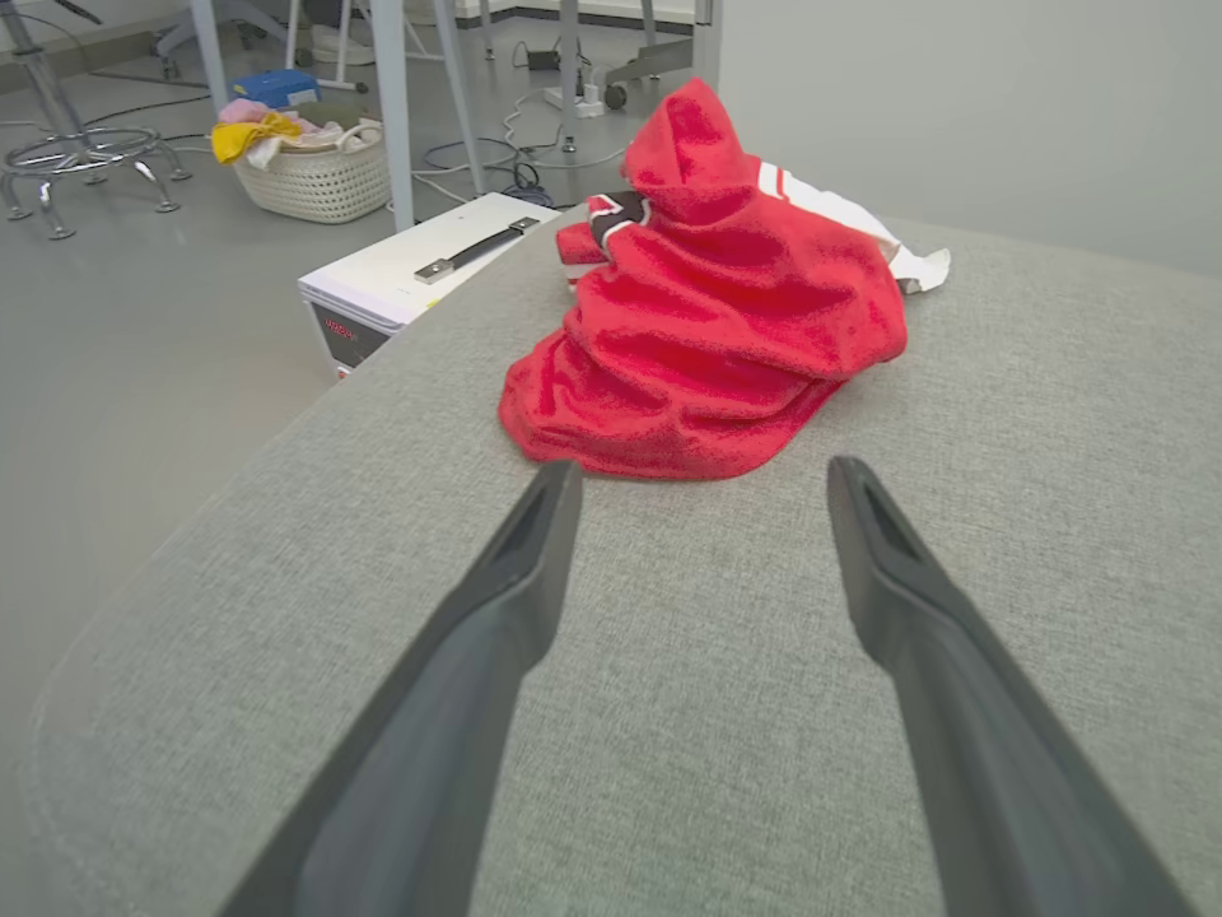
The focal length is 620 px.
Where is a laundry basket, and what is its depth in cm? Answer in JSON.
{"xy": [325, 186], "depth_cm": 115.4}
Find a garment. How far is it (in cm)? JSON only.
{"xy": [737, 313], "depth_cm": 23.9}
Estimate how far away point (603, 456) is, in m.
0.234
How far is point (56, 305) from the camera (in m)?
1.033
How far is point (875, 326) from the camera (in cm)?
24.3
